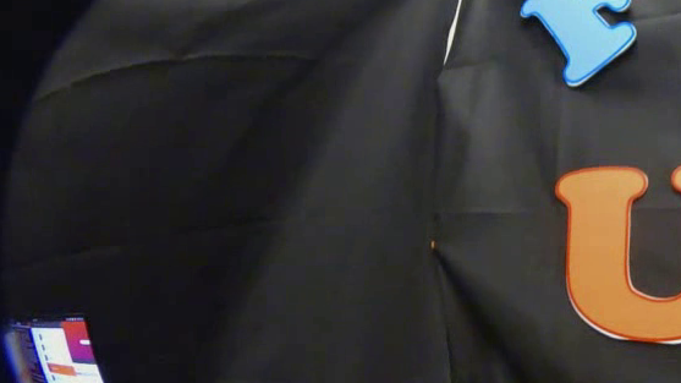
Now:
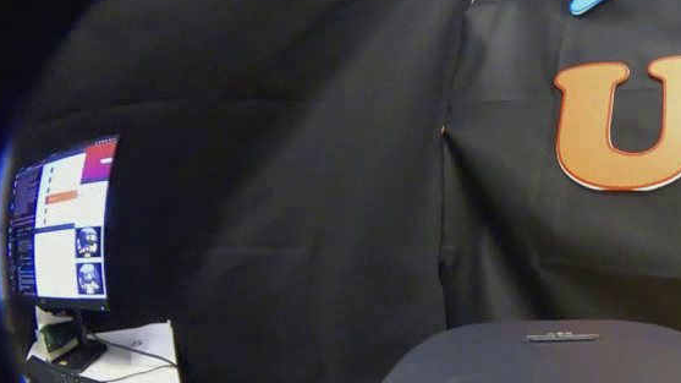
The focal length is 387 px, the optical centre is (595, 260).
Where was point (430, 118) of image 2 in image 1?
[416, 230]
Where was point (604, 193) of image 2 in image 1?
[627, 344]
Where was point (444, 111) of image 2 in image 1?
[430, 222]
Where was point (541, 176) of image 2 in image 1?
[552, 317]
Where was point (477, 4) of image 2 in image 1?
[450, 66]
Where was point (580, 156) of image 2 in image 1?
[596, 297]
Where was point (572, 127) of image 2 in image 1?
[584, 258]
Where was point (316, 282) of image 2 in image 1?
out of view
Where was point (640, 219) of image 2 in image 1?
[668, 375]
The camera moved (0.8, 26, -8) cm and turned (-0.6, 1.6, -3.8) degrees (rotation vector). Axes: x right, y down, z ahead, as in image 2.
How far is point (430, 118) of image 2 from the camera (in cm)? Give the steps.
Match in image 1: (416, 230)
Lens distortion: too large to triangulate
Depth ≈ 77.0 cm
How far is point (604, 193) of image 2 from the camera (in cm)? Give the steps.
Match in image 1: (627, 344)
Lens distortion: too large to triangulate
Depth ≈ 66.9 cm
